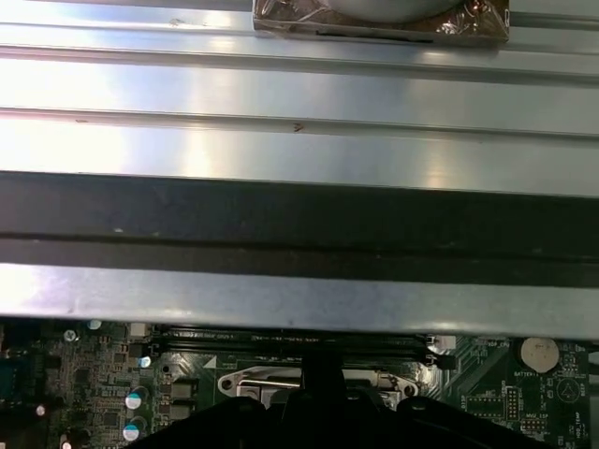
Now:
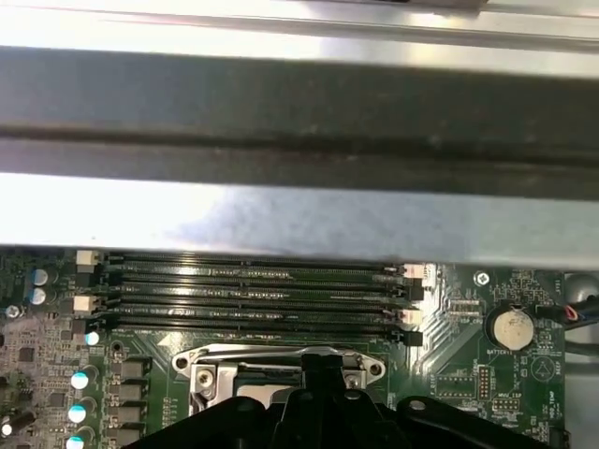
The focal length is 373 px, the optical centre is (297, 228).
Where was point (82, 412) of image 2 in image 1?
[136, 432]
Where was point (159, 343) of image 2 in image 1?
[205, 366]
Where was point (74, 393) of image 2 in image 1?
[126, 413]
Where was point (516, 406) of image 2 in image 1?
[543, 426]
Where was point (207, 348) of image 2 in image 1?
[250, 370]
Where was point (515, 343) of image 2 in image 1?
[541, 366]
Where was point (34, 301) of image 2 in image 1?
[91, 327]
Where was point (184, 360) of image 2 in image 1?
[229, 382]
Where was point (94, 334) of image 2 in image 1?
[147, 358]
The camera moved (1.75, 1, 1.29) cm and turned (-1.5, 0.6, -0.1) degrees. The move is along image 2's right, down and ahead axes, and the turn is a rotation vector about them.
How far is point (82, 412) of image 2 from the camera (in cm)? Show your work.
Same point in image 1: (136, 432)
Lens distortion: small
Corrected for the turn = (136, 432) rotated by (1.5, -0.6, 0.1) degrees = (133, 420)
Parallax in x = 133 - 82 = 51 px
Pixels from centre = 133 - 297 = -164 px
Depth = (focal length * move right - pixels from centre * move ahead) / parallax = (373 * 1.75 - (-164) * 1.29) / 51 = (652.75 - (-211.56)) / 51 = 864.31 / 51 = 16.9 cm
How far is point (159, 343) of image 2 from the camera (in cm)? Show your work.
Same point in image 1: (205, 366)
Lens distortion: small
Corrected for the turn = (205, 366) rotated by (1.5, -0.6, 0.1) degrees = (201, 355)
Parallax in x = 201 - 159 = 42 px
Pixels from centre = 201 - 297 = -96 px
Depth = (focal length * move right - pixels from centre * move ahead) / parallax = (373 * 1.75 - (-96) * 1.29) / 42 = (652.75 - (-123.84)) / 42 = 776.59 / 42 = 18.5 cm
